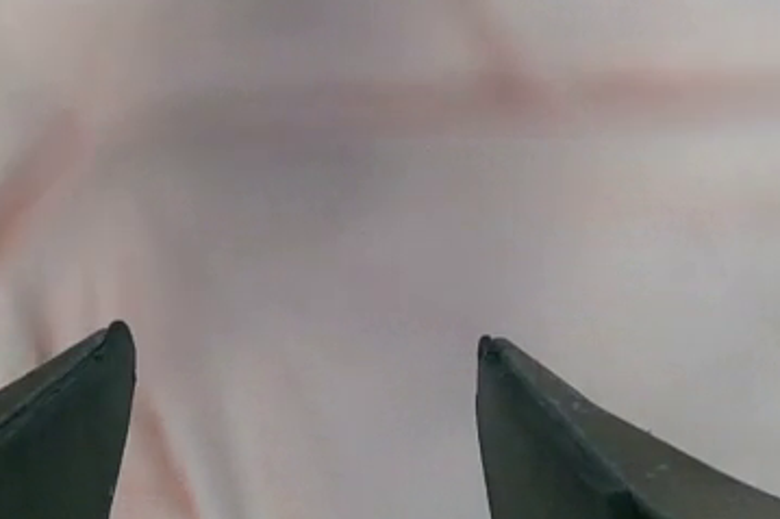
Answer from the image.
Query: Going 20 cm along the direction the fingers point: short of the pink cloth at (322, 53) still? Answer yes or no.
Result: No
